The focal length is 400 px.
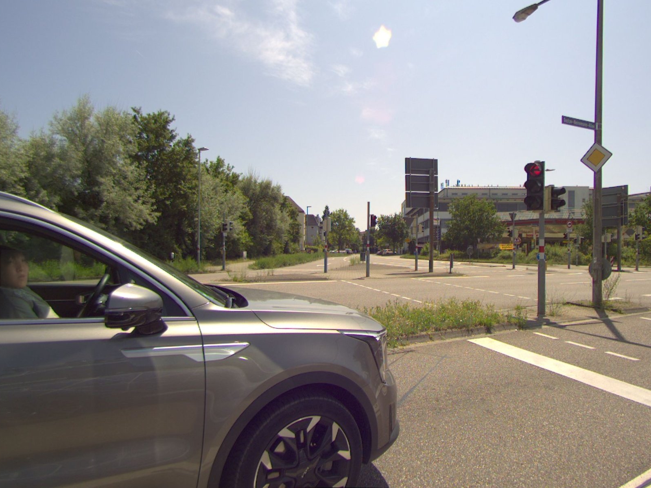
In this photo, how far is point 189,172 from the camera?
27537 mm

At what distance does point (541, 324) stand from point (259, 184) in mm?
39115

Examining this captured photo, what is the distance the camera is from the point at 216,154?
3627 cm

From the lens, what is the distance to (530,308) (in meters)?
9.59

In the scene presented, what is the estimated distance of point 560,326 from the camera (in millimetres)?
7584

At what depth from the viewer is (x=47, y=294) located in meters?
2.90

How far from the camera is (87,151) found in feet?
73.4

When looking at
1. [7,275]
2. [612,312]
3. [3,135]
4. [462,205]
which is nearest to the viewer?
[7,275]

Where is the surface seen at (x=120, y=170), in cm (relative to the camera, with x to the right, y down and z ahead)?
(-1164, -402, 2336)

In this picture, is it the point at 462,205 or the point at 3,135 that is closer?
the point at 3,135

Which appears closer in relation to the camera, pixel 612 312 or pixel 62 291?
pixel 62 291

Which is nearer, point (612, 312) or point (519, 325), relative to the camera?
point (519, 325)

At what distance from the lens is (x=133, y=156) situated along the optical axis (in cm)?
2532

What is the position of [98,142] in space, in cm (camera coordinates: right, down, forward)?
(-1201, -519, 2186)

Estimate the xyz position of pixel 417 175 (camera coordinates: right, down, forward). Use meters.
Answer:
(5.68, -4.09, 24.45)

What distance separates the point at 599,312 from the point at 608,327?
76.7 inches

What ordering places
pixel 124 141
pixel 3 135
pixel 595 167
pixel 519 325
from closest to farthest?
pixel 519 325
pixel 595 167
pixel 3 135
pixel 124 141

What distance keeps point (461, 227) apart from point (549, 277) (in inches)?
1564

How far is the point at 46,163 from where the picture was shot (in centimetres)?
2142

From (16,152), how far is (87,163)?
13.3 ft

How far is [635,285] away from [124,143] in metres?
26.6

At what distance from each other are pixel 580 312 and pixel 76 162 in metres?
26.5

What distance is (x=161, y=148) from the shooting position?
1045 inches
